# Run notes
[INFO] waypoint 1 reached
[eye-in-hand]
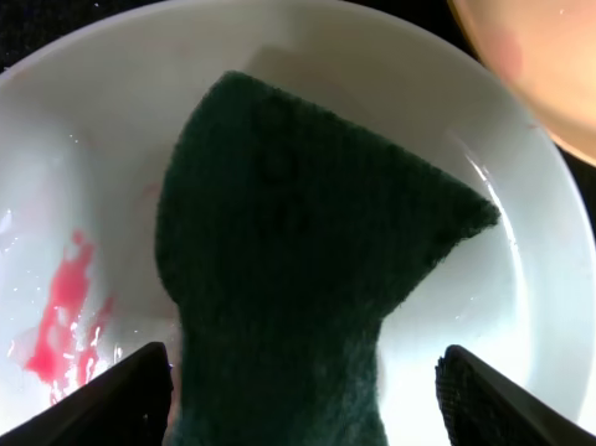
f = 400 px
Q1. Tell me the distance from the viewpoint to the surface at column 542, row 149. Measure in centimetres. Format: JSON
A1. {"answer_cm": 10.1}

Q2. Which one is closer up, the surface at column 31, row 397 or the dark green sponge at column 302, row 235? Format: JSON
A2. {"answer": "dark green sponge at column 302, row 235"}

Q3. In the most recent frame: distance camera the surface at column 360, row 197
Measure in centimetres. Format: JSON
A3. {"answer_cm": 8.4}

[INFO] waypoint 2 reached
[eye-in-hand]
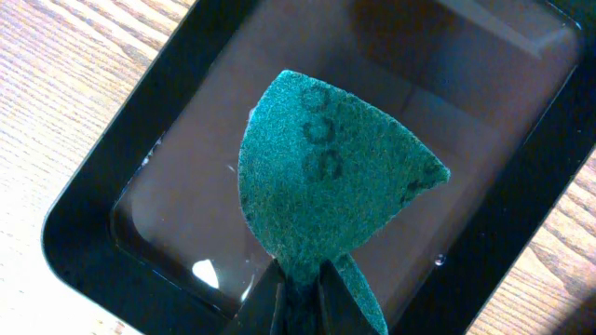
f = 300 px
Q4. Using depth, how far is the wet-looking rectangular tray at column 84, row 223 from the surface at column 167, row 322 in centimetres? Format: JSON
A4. {"answer_cm": 6.5}

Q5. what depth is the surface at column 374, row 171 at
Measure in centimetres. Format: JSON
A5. {"answer_cm": 8.4}

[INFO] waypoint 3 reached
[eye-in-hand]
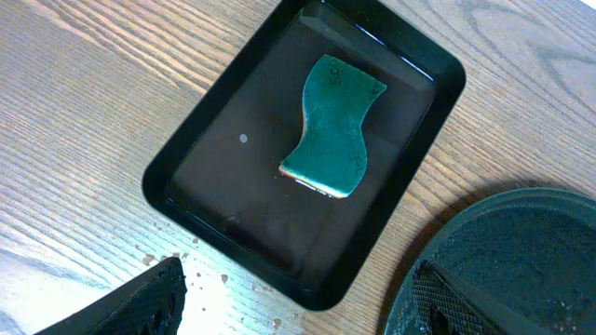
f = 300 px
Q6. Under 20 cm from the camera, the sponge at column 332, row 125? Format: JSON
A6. {"answer": false}

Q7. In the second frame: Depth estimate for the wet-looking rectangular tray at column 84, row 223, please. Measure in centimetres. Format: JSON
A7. {"answer_cm": 15.2}

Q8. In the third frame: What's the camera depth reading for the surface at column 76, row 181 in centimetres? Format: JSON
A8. {"answer_cm": 26.2}

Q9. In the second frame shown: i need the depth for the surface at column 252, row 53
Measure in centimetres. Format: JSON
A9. {"answer_cm": 17.1}

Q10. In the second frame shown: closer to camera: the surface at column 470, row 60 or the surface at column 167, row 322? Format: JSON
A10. {"answer": "surface at column 167, row 322"}

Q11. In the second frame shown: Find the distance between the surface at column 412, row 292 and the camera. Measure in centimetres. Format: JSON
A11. {"answer_cm": 17.7}

